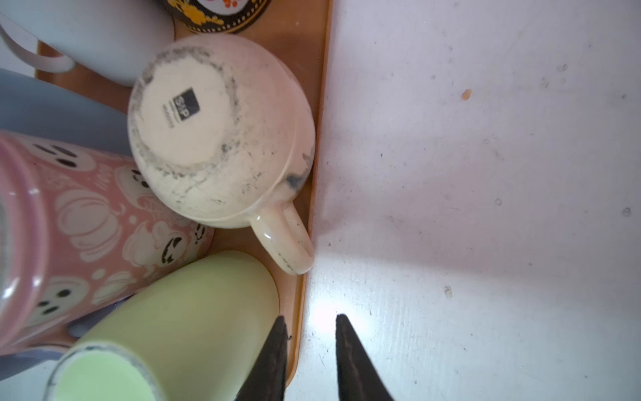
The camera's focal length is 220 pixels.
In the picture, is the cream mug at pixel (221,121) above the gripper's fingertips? Yes
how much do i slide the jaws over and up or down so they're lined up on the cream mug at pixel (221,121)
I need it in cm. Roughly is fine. Left: 3 cm, then up: 7 cm
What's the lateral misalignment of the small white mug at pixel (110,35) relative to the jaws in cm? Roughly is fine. Left: 14 cm
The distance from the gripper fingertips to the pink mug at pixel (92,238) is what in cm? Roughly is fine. 9 cm
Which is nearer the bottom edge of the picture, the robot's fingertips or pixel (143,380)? Pixel (143,380)
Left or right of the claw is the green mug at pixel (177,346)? Left
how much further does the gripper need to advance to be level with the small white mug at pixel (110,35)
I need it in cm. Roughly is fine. 14 cm
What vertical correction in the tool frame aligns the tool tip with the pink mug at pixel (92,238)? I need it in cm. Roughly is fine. Up: 3 cm
